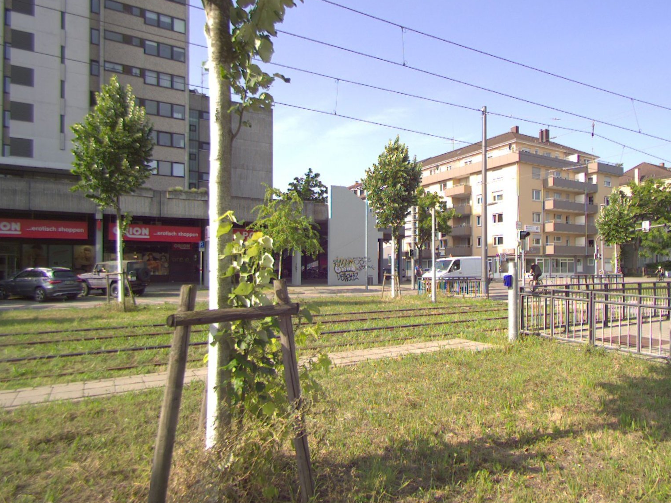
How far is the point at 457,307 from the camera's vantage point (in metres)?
13.8

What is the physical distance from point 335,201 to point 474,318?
2777 centimetres

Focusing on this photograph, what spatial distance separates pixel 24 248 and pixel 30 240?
0.70 metres

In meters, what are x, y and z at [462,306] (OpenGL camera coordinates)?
(4.19, -1.74, -14.05)

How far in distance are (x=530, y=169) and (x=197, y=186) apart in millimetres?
58613

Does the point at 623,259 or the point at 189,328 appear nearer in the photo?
the point at 189,328

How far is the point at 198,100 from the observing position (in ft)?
7.58

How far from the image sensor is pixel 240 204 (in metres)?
33.5

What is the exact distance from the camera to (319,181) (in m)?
45.5

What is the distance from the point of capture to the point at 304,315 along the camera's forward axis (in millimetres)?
11989

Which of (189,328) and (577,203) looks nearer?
(189,328)

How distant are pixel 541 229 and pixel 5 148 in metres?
57.5

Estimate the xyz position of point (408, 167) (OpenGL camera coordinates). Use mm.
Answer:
(3056, 3398, -18134)

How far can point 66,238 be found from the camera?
3455cm

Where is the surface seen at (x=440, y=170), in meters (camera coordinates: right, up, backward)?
(15.76, 11.54, -64.12)

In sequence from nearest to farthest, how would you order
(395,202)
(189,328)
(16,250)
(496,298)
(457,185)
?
(189,328) < (496,298) < (395,202) < (16,250) < (457,185)

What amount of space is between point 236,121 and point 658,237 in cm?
7541

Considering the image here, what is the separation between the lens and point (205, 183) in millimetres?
2397

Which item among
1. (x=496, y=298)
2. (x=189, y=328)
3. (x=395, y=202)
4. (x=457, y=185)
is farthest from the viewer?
(x=457, y=185)

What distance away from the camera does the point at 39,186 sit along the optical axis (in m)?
27.9

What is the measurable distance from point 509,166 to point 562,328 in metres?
49.8

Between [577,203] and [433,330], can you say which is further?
[577,203]

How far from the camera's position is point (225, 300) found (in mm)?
2465
